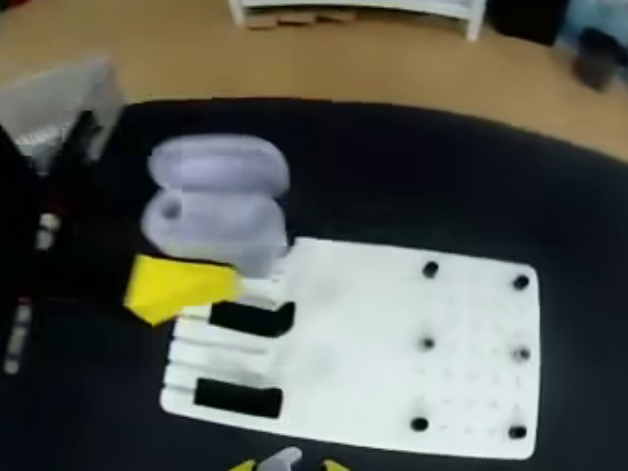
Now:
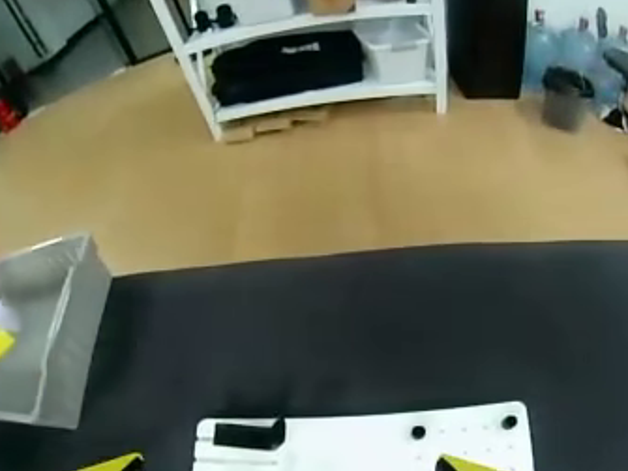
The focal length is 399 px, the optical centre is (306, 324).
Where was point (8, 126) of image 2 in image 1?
[20, 0]
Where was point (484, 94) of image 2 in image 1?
[518, 34]
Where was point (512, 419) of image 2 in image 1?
[524, 279]
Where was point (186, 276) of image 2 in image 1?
[206, 105]
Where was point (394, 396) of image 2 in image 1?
[409, 235]
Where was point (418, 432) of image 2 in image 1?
[432, 269]
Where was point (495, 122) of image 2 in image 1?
[524, 62]
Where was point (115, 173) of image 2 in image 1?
[127, 46]
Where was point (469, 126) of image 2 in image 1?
[497, 59]
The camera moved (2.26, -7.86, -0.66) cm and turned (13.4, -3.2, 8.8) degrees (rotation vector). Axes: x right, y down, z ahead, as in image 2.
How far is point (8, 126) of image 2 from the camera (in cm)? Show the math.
Same point in image 1: (20, 0)
Lens distortion: too large to triangulate
Estimated depth ≈ 298.0 cm
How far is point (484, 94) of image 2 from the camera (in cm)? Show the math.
Same point in image 1: (518, 34)
Lens distortion: too large to triangulate
Estimated depth ≈ 164.7 cm
